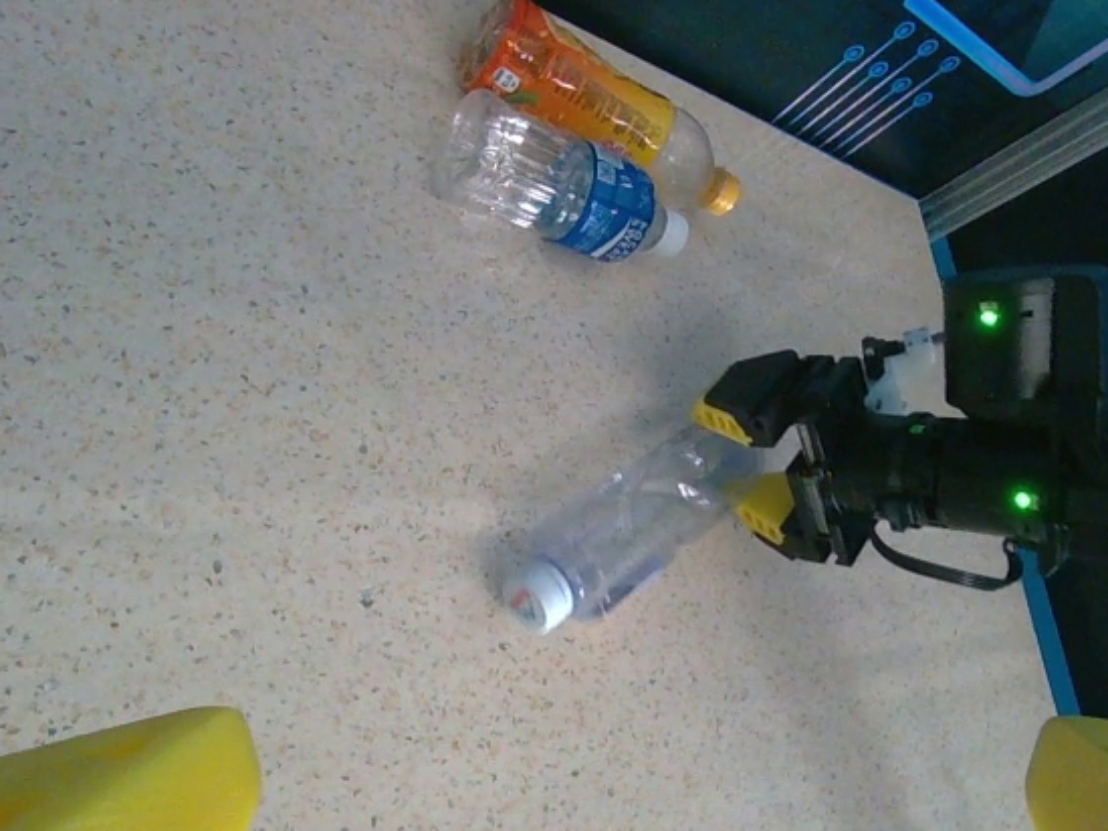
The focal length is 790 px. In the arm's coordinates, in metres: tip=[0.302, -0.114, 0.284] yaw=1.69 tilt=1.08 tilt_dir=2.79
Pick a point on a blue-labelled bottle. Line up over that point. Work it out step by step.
Blue-labelled bottle: pixel (560, 180)
Spot straight below the gripper: (170, 795)
Offset right in the image ≈ 0.113 m
Offset up in the image ≈ 0.319 m
Image right, in the arm's axes = (cos(yaw), sin(yaw)) = (cos(1.69), sin(1.69)) = (-0.119, 0.993)
Image up, in the arm's axes = (-sin(yaw), cos(yaw)) = (-0.993, -0.119)
Move = offset right × image right + offset up × image up = 0.113 × (-0.119, 0.993) + 0.319 × (-0.993, -0.119) = (-0.330, 0.074) m
Target = tip + move = (0.302, -0.114) + (-0.330, 0.074) = (-0.028, -0.040) m
Length of the move = √((-0.330)² + 0.074²) = 0.338 m
Already lined up (within 0.02 m)? 0.338 ≥ 0.02, so no
